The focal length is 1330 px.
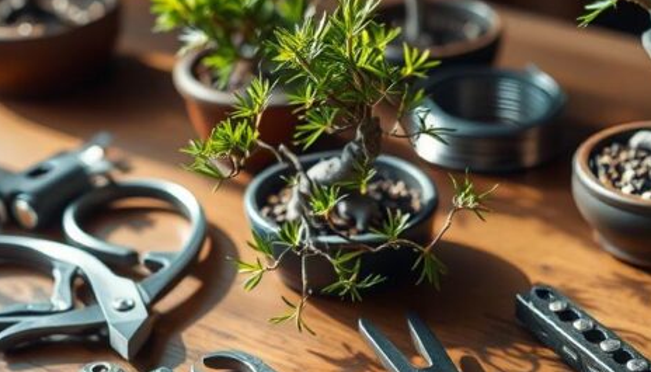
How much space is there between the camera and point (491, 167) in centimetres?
117

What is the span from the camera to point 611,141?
1087mm

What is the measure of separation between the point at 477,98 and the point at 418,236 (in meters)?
0.27

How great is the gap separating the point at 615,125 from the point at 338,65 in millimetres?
415

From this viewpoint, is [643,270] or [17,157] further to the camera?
[17,157]

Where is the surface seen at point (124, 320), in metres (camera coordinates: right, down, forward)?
(-0.15, 0.10, 0.97)

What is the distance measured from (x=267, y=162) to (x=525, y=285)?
28 cm

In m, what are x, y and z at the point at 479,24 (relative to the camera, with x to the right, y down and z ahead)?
(0.16, -0.16, 1.36)

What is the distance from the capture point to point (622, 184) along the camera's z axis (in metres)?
1.04

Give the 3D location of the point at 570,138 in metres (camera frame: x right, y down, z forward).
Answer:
(0.23, -0.04, 1.23)

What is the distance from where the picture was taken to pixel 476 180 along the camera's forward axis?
1170mm

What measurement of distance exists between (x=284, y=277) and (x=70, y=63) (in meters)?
0.41

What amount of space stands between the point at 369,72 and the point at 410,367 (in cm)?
20

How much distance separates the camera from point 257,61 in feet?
3.89

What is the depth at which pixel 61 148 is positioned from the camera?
1.25 m

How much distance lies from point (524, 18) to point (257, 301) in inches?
23.5

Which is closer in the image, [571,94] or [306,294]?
[306,294]

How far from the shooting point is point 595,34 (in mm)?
1412

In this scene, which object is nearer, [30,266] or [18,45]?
[30,266]

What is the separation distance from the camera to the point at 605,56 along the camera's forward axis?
4.51ft

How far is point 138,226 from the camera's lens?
114 centimetres
